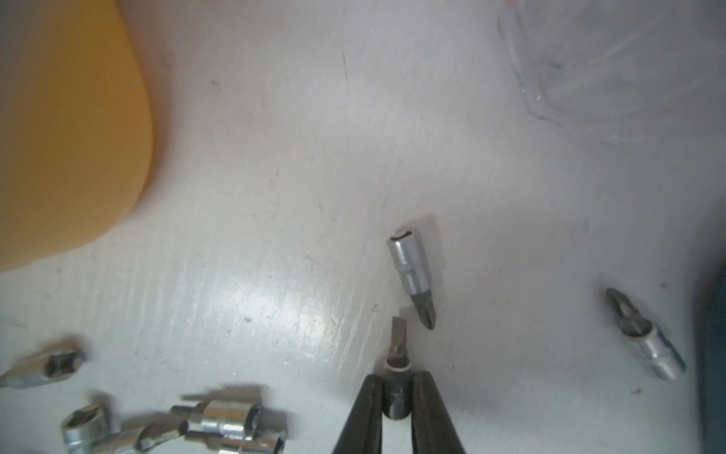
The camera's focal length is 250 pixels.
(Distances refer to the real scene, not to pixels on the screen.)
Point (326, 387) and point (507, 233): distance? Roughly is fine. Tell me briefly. Straight-line distance, point (326, 387) to point (507, 233): 87 millimeters.
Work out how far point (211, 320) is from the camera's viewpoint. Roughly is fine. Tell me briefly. The distance between the lens and point (211, 320) is 96 millimeters.
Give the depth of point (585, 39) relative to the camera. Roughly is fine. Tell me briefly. In camera coordinates, point (585, 39) has a depth of 77 millimeters.
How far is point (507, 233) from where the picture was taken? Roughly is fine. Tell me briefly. Point (507, 233) lies at roughly 88 millimeters from the camera.
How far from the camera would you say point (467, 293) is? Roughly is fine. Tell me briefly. The picture puts point (467, 293) at a depth of 92 millimeters.
